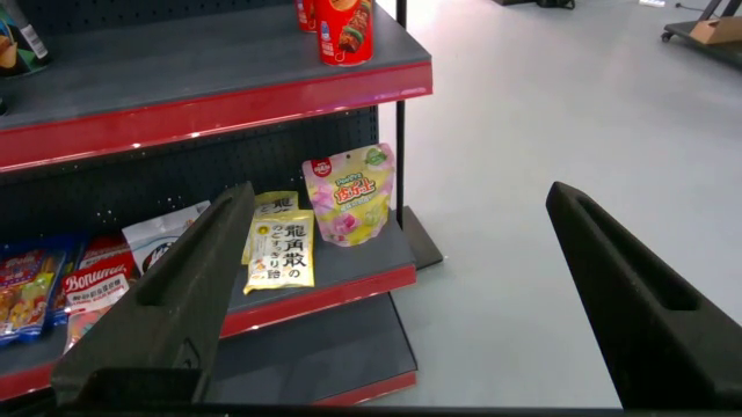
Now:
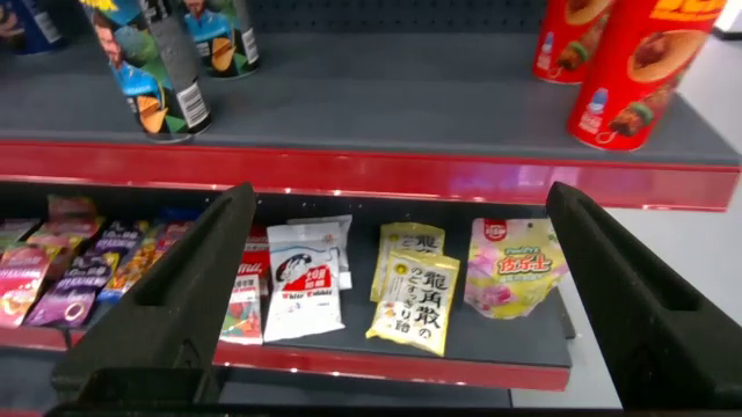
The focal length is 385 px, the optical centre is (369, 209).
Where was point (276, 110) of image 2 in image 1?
[76, 90]
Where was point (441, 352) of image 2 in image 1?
[311, 284]
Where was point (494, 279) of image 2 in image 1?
[336, 210]
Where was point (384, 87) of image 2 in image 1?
[177, 58]
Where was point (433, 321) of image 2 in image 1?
[299, 262]
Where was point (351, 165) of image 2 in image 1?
[153, 115]
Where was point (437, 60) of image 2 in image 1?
[224, 32]
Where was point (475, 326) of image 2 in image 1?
[337, 256]
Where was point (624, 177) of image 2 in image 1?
[361, 82]
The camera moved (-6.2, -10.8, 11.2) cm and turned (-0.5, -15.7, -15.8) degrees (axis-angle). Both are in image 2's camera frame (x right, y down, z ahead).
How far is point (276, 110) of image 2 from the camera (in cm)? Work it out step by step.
Same point in image 1: (76, 90)
Lens distortion: small
With the camera's turn undone = (76, 90) rotated by (0.5, 15.7, 15.8) degrees = (251, 50)
Disparity in y = 50 - 110 = -60 px
Pixels from centre = 50 - 209 = -159 px
Depth = (focal length · move down - pixels from centre · move ahead) / disparity = (385 · (-10.8) - (-159) · 11.2) / (-60) = (-4158 - (-1780.8)) / (-60) = -2377.2 / (-60) = 39.6 cm
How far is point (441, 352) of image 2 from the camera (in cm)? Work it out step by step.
Same point in image 1: (311, 284)
Lens distortion: small
With the camera's turn undone = (311, 284) rotated by (0.5, 15.7, 15.8) degrees = (398, 276)
Disparity in y = 276 - 352 = -76 px
Pixels from centre = 276 - 209 = 67 px
Depth = (focal length · move down - pixels from centre · move ahead) / disparity = (385 · (-10.8) - 67 · 11.2) / (-76) = (-4158 - 750.4) / (-76) = -4908.4 / (-76) = 64.6 cm
